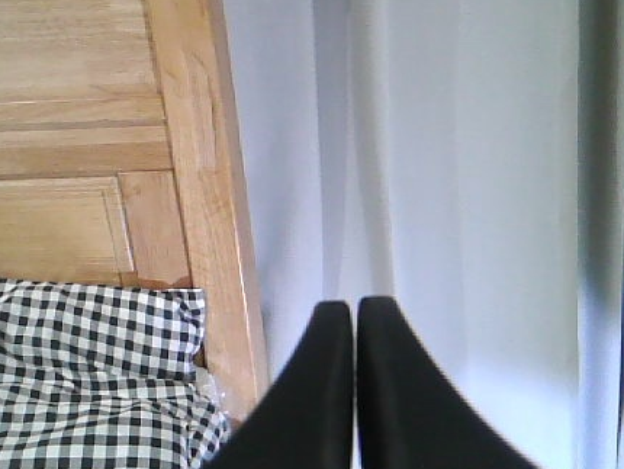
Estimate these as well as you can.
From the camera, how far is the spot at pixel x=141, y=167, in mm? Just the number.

766

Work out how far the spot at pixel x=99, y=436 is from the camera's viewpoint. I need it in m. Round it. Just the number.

0.68

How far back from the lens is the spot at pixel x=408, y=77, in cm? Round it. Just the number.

78

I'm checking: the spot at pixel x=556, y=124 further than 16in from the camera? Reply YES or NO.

YES

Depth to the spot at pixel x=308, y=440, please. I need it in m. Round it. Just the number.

0.08

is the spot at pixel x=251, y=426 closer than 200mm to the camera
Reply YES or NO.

YES

